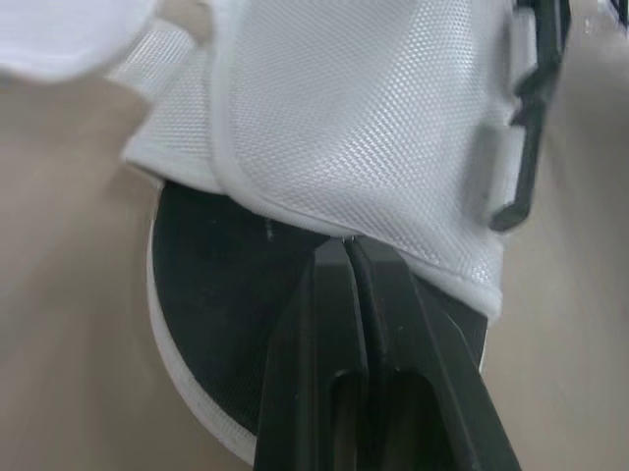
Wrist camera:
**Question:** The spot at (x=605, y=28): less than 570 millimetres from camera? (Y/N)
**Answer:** Y

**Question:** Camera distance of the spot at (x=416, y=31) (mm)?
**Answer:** 107 millimetres

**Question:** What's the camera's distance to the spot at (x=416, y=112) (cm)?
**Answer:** 10.3 centimetres

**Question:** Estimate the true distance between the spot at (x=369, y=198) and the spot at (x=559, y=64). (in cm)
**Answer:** 7.0 centimetres

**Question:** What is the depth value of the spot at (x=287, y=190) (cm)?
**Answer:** 9.3 centimetres

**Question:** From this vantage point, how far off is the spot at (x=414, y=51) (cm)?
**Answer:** 10.6 centimetres

